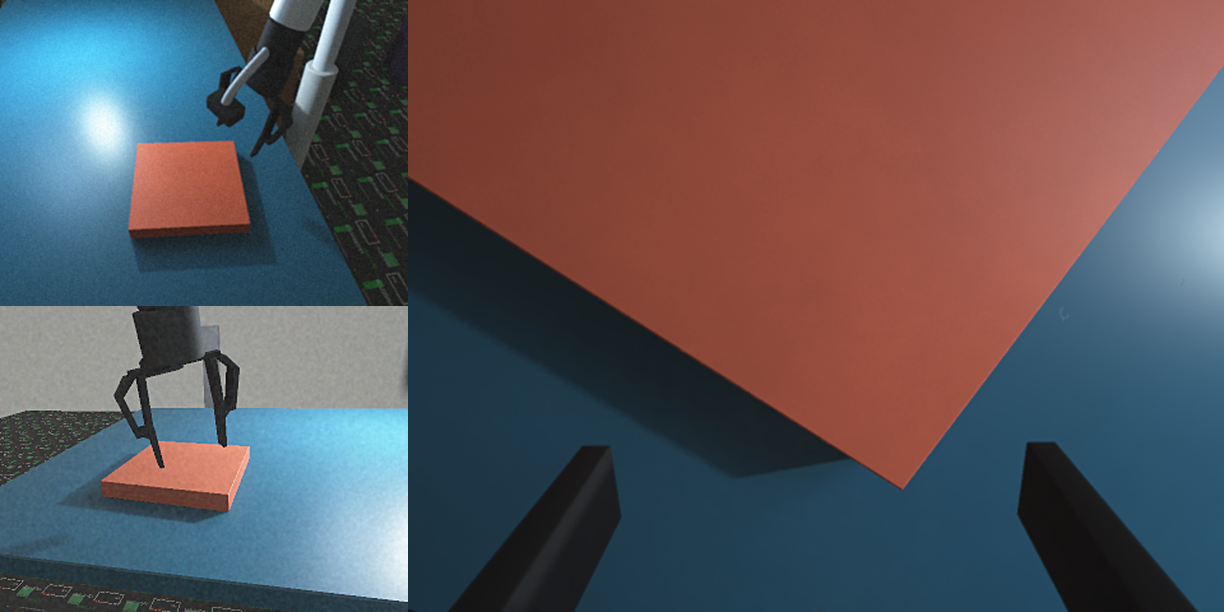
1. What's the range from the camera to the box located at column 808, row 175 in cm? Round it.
Looks like 15 centimeters.
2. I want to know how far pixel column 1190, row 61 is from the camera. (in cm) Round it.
Somewhere near 16 centimeters.
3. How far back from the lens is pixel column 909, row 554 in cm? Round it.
Estimated at 21 centimeters.
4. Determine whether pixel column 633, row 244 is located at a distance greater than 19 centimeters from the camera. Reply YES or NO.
NO
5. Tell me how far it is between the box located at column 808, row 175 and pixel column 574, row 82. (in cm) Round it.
They're about 7 centimeters apart.
